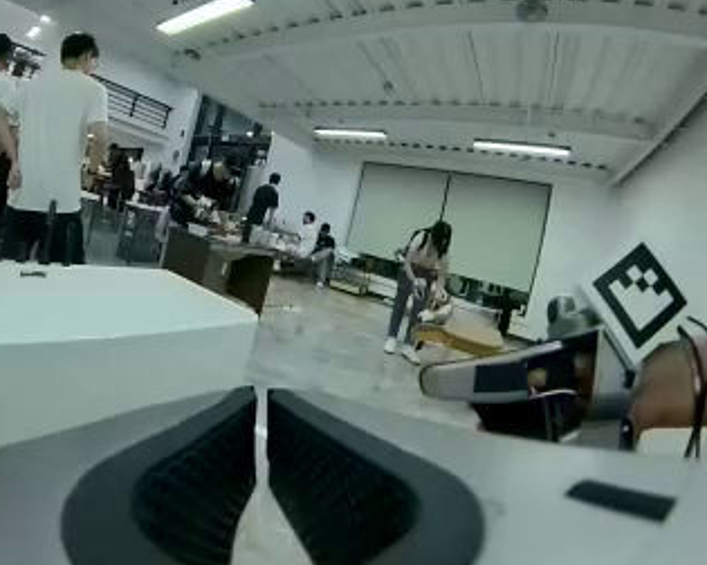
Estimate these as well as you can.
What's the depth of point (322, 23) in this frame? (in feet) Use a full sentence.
Looking through the camera, point (322, 23) is about 8.7 feet away.
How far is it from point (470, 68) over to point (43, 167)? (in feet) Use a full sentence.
A straight line from point (470, 68) to point (43, 167) would be 12.5 feet long.
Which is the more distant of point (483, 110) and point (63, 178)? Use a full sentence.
Of point (483, 110) and point (63, 178), the camera is farther from point (483, 110).
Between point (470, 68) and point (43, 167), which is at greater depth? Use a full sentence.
Of point (470, 68) and point (43, 167), the more distant from the viewpoint is point (470, 68).
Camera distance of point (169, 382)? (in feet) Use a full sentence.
From the lens, point (169, 382) is about 3.3 feet away.
